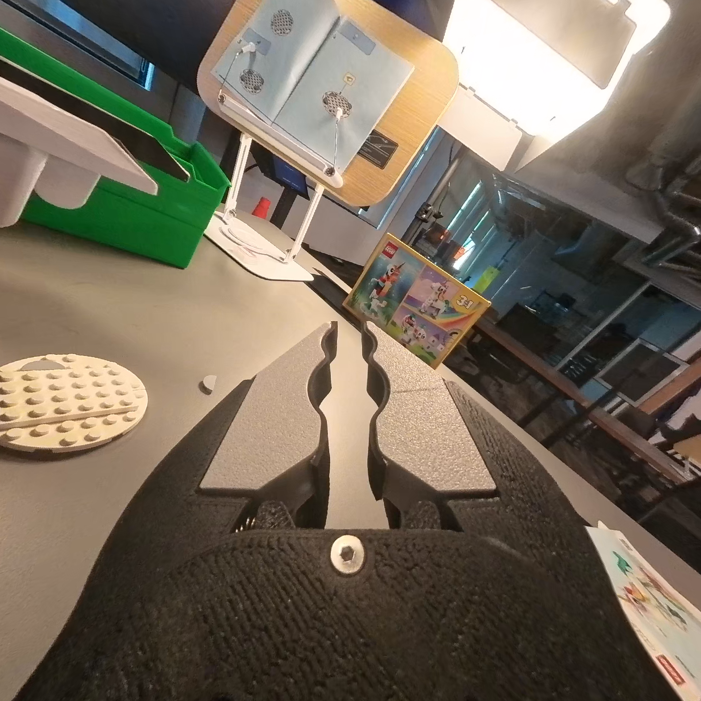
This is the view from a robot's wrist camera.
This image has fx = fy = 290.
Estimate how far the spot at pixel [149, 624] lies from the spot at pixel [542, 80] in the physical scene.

62.3 centimetres

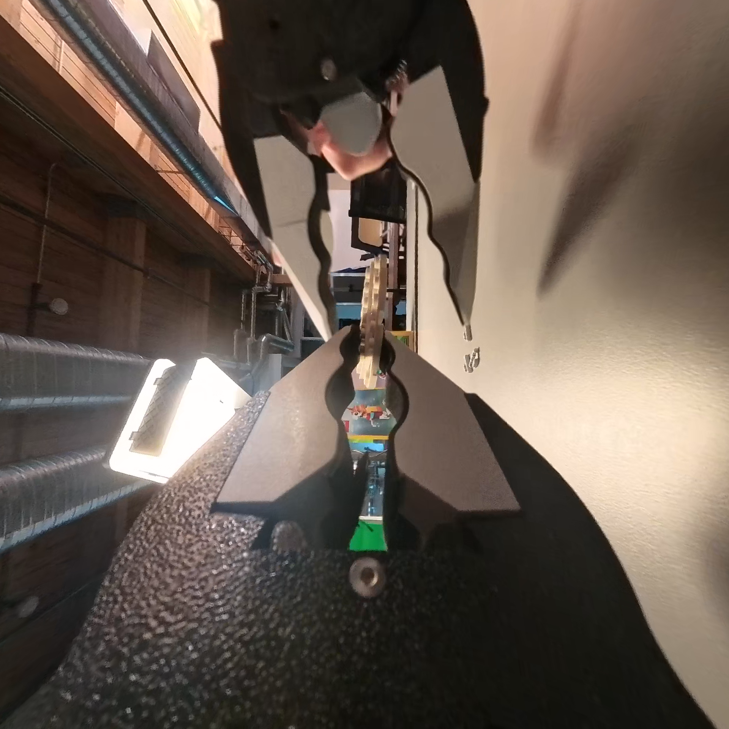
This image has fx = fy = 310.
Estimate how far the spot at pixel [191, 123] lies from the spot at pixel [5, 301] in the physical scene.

220.2 centimetres

